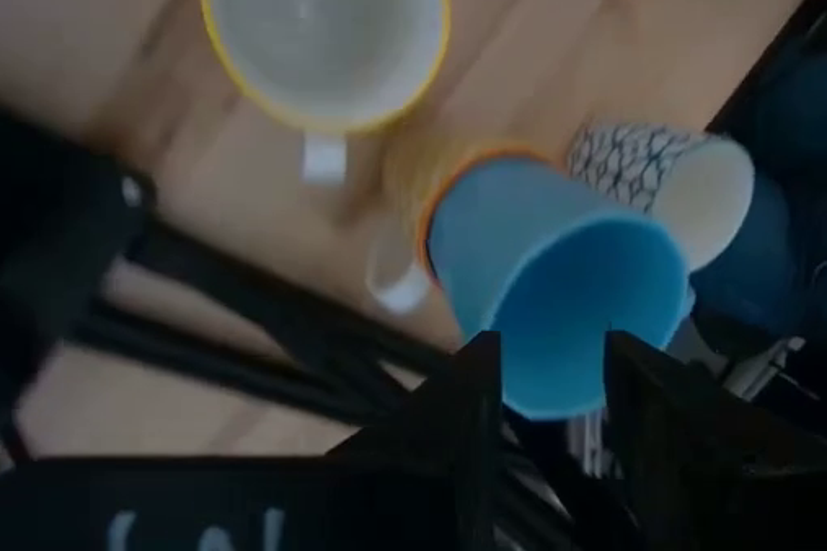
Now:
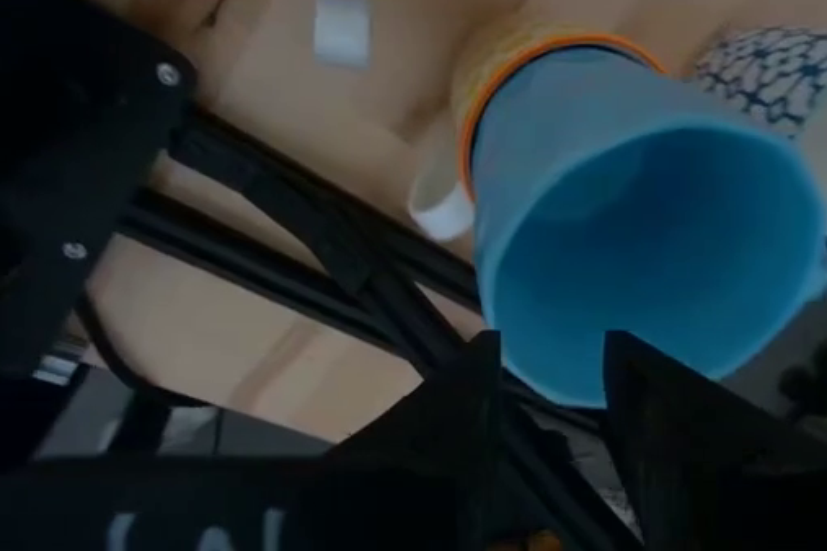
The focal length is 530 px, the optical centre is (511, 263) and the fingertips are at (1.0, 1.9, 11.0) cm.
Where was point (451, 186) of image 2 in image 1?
[405, 266]
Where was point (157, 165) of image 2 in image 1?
[110, 275]
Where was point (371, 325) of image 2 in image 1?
[323, 402]
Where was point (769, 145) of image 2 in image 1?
[649, 227]
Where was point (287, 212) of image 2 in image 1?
[248, 305]
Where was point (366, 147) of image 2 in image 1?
[313, 239]
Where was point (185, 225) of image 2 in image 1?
[135, 328]
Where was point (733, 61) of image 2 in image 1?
[598, 149]
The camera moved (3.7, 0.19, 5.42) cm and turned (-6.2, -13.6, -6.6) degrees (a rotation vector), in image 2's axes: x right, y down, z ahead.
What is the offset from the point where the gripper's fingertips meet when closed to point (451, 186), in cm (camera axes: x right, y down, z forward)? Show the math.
Same point in image 1: (405, 266)
Lens distortion: small
With the camera's turn undone = (405, 266) rotated by (6.2, 13.6, 6.6) degrees = (535, 204)
Parallax in x = 535 - 451 = 84 px
Pixels from centre = 535 - 511 = 24 px
Depth = (focal length × move right - pixels from centre × move ahead) / parallax = (530 × 3.7 - 24 × 5.42) / 84 = (1961 - 130.08) / 84 = 1830.92 / 84 = 21.8 cm
Right of the camera = (x - centre x) × depth / focal length = (451 - 511) × 21.8 / 530 = -2.5 cm
Down from the camera = (y - centre y) × depth / focal length = (186 - 263) × 21.8 / 530 = -3.2 cm
From the fingertips = (right, down, depth) - fingertips = (-2.5, -3.2, 21.8) - (1.0, 1.9, 11.0) = (-3.5, -5.1, 10.8) cm
Between the fingers? no
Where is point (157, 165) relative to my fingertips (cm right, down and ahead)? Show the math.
Same point in image 1: (110, 275)
Lens distortion: small
With the camera's turn undone = (110, 275) rotated by (6.2, 13.6, 6.6) degrees = (282, 186)
Parallax in x = 282 - 157 = 125 px
Pixels from centre = 282 - 511 = -229 px
Depth = (focal length × move right - pixels from centre × move ahead) / parallax = (530 × 3.7 - (-229) × 5.42) / 125 = (1961 - (-1241.18)) / 125 = 3202.18 / 125 = 25.6 cm
Right of the camera ≈ -17.3 cm
Down from the camera ≈ -4.8 cm
From the fingertips = (right, down, depth) - fingertips = (-17.3, -4.8, 25.6) - (1.0, 1.9, 11.0) = (-18.3, -6.7, 14.6) cm
Between the fingers? no
